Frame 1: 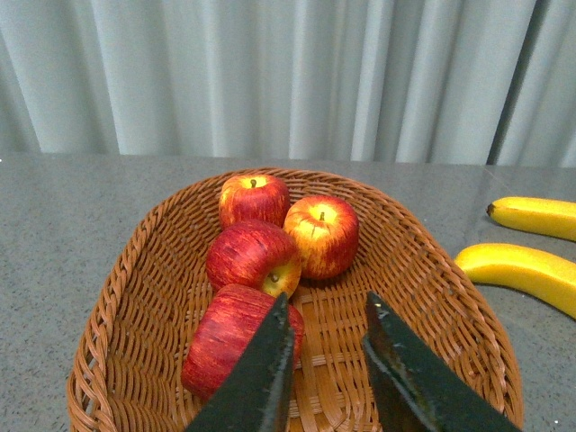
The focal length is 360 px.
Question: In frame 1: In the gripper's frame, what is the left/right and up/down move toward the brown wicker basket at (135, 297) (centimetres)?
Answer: 11.3 cm left and 9.8 cm down in the end effector's frame.

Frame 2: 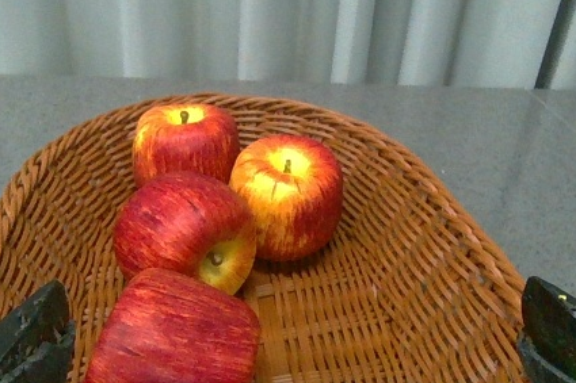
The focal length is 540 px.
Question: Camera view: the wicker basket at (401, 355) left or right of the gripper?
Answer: Right, as far as I can tell.

